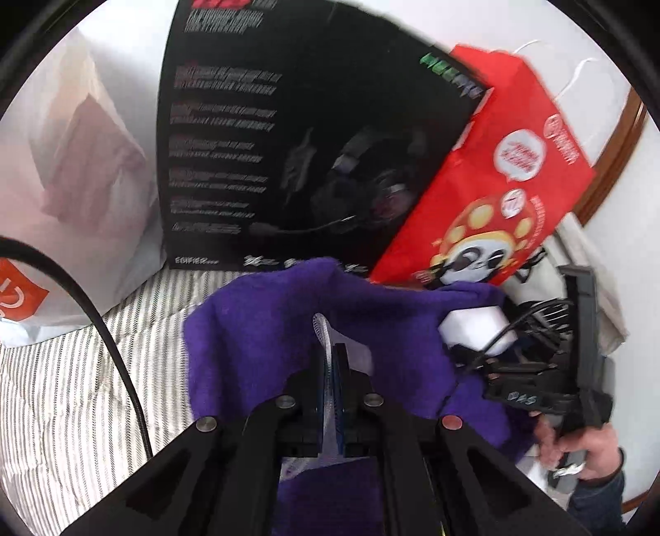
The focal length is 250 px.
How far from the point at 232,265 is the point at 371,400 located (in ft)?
0.594

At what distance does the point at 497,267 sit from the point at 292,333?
0.279 m

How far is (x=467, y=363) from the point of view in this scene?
0.190 m

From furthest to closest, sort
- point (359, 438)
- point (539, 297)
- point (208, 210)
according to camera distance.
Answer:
point (539, 297) → point (208, 210) → point (359, 438)

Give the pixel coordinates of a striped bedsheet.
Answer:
(62, 371)

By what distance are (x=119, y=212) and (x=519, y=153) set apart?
322mm

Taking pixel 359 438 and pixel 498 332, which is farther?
pixel 498 332

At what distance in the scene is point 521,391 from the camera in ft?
0.431

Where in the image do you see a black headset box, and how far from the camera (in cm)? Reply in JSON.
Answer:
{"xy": [297, 136], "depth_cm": 13.7}

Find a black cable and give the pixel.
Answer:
(103, 325)

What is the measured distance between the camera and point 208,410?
4.86 inches

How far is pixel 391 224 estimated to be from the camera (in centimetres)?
21.6

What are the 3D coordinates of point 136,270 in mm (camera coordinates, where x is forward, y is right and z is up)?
(171, -160, 13)

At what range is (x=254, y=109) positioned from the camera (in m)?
0.116

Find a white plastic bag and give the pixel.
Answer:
[69,165]

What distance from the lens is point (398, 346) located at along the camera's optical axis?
0.231m

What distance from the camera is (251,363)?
17.3 cm

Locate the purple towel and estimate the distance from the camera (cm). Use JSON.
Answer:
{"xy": [263, 330], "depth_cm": 17.6}

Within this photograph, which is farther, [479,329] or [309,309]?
[479,329]

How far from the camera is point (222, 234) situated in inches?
7.39

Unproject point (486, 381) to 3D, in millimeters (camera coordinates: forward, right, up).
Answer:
(153, 120, -71)

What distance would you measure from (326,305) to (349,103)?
141 millimetres
